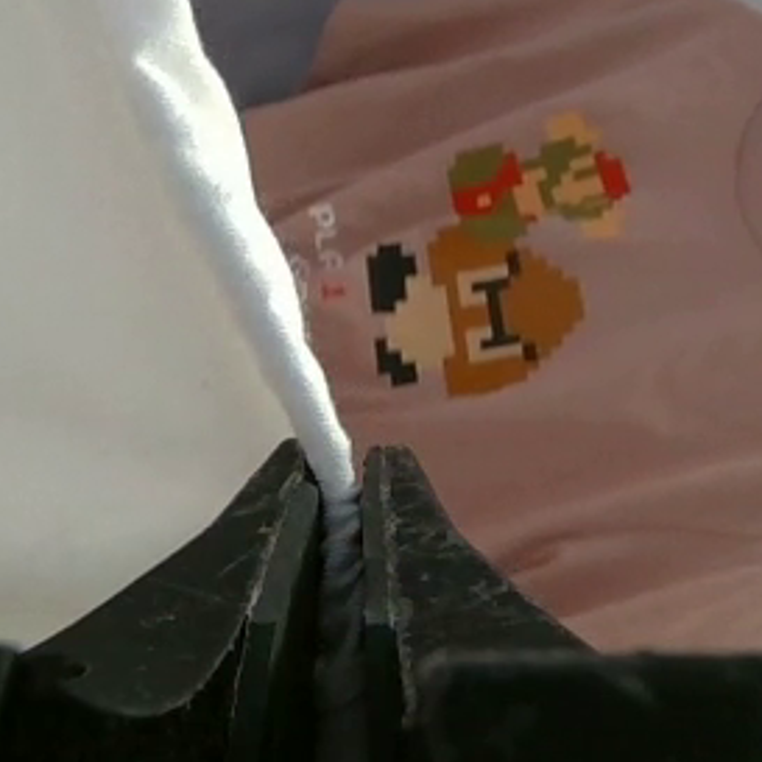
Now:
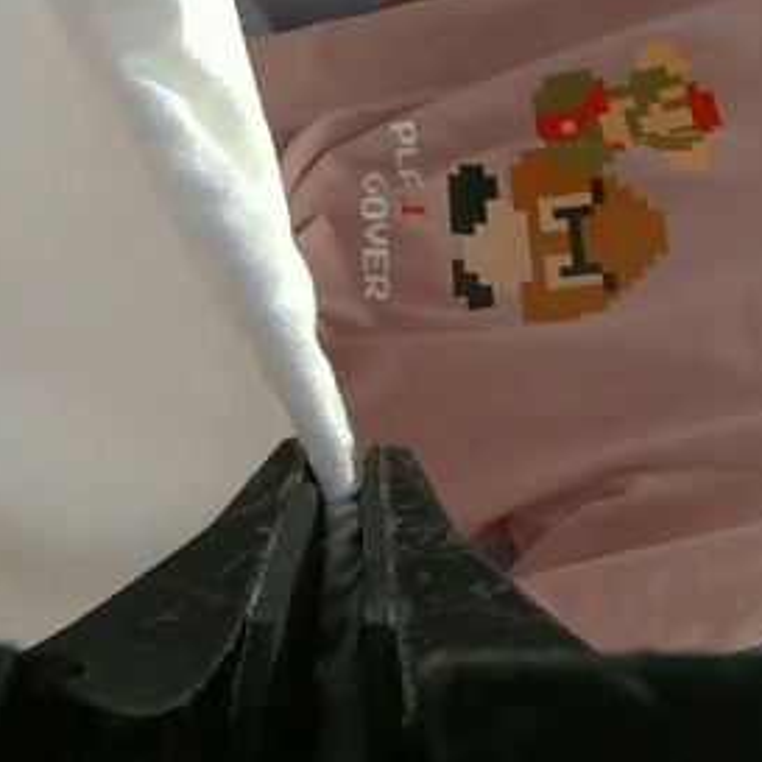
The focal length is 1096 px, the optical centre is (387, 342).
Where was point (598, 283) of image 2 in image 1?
[518, 353]
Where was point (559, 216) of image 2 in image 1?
[477, 289]
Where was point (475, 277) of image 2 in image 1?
[398, 355]
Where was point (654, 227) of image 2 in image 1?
[570, 295]
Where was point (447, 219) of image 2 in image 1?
[368, 299]
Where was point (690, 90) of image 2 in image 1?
[599, 159]
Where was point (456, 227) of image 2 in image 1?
[377, 306]
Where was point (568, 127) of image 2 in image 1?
[483, 200]
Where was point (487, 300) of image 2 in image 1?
[410, 376]
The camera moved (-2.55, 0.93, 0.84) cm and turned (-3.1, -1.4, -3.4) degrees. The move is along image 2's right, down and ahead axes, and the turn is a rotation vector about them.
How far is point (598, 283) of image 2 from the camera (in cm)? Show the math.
Same point in image 1: (518, 353)
Lens distortion: small
Without the rotation = (518, 353) rotated by (3.1, 1.4, 3.4) degrees = (546, 302)
Disparity in x = 546 - 598 = -52 px
Pixels from centre = 546 - 387 = 159 px
Depth = (focal length * move right - pixels from centre * move ahead) / disparity = (1096 * (-2.55) - 159 * 0.84) / (-52) = (-2794.8 - 133.56) / (-52) = -2928.36 / (-52) = 56.3 cm
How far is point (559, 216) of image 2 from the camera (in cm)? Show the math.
Same point in image 1: (477, 289)
Lens distortion: small
Without the rotation = (477, 289) rotated by (3.1, 1.4, 3.4) degrees = (509, 235)
Disparity in x = 509 - 559 = -50 px
Pixels from centre = 509 - 387 = 122 px
Depth = (focal length * move right - pixels from centre * move ahead) / disparity = (1096 * (-2.55) - 122 * 0.84) / (-50) = (-2794.8 - 102.48) / (-50) = -2897.28 / (-50) = 57.9 cm
